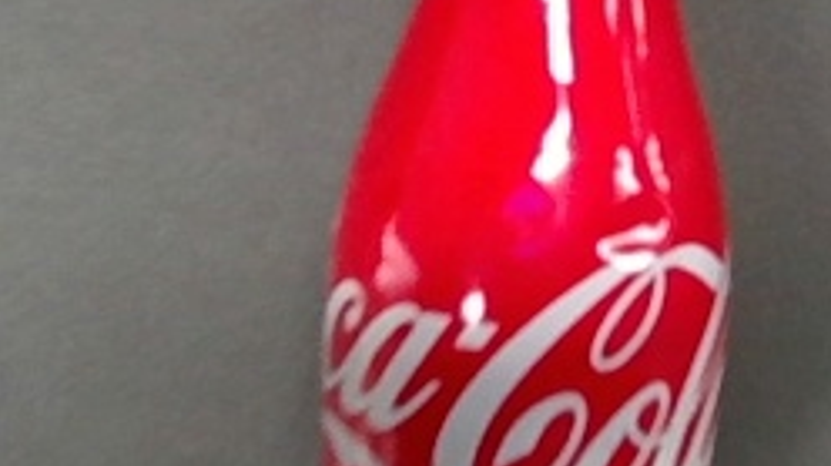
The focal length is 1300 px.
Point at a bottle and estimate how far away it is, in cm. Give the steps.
Pixel: (534, 249)
Opposite edges: (332, 255), (724, 269)
Size in the image = √((724 − 332)² + (269 − 255)²) = 392 px
Actual size ≈ 4.5 cm
Depth = focal length × actual size ÷ size in the image = 1300 × 4.5 ÷ 392 = 14.9 cm
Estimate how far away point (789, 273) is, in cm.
19.4
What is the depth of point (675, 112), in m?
0.147
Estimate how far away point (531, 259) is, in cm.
13.7
